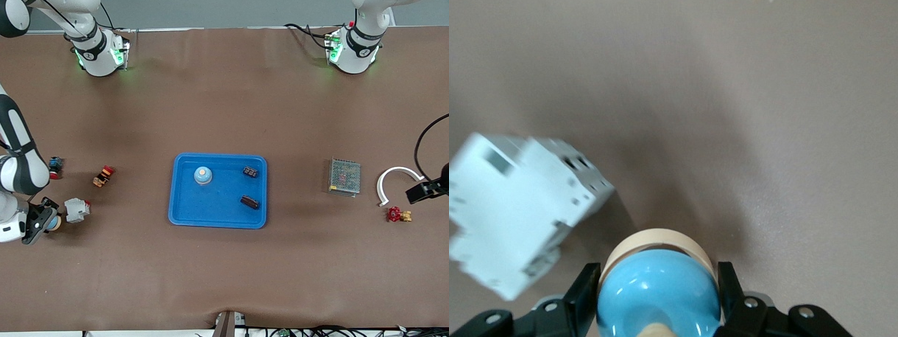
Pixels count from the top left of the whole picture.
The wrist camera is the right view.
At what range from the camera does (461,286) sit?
18.6 centimetres

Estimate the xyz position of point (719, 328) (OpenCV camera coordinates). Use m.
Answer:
(0.015, 0.051, 0.090)

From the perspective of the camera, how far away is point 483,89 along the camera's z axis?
176 mm

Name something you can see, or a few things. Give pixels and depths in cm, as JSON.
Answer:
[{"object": "block", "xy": [510, 208], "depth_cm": 14.2}, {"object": "blue bell", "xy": [659, 294], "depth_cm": 12.0}]

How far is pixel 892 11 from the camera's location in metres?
0.16

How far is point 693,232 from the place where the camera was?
17.2 centimetres

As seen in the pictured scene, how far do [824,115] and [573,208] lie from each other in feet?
0.48

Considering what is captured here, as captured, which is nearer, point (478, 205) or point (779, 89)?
point (478, 205)

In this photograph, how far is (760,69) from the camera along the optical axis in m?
0.16

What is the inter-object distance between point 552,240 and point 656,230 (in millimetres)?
56

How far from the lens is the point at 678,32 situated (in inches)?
6.52

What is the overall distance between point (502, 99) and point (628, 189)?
0.312 feet

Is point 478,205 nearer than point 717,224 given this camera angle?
Yes

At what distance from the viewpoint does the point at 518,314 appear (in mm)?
184

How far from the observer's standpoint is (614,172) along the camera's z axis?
173 mm

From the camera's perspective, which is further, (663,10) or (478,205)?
(663,10)

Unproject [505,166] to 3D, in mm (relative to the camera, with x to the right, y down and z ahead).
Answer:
(-83, -1, 141)

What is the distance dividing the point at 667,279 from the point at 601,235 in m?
0.07
